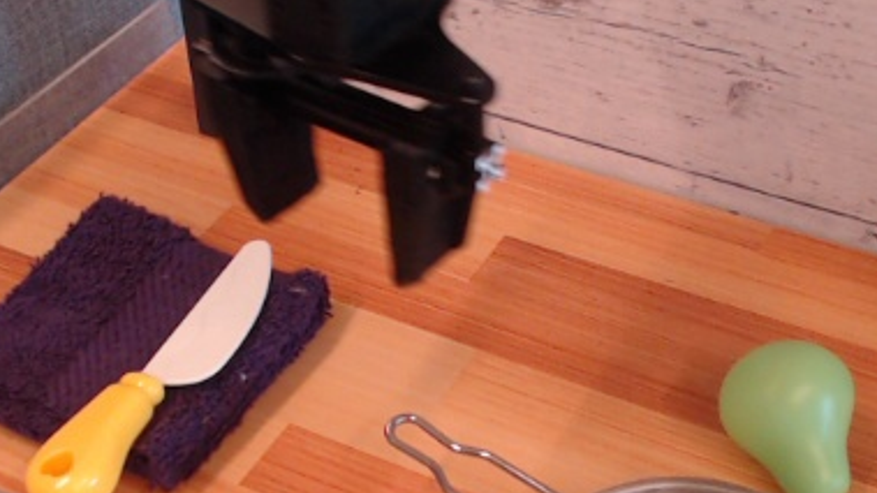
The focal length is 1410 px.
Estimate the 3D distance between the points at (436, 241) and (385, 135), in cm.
3.6
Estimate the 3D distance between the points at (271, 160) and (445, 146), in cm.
7.3
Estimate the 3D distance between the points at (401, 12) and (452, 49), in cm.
1.8
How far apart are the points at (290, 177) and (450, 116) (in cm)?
8.0
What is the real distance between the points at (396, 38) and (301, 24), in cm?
2.5
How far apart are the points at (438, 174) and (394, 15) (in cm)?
4.3
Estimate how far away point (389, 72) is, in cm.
35.3
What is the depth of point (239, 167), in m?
0.406
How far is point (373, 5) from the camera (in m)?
0.354
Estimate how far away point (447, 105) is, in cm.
36.2
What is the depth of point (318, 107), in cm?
38.2
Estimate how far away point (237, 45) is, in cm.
38.6
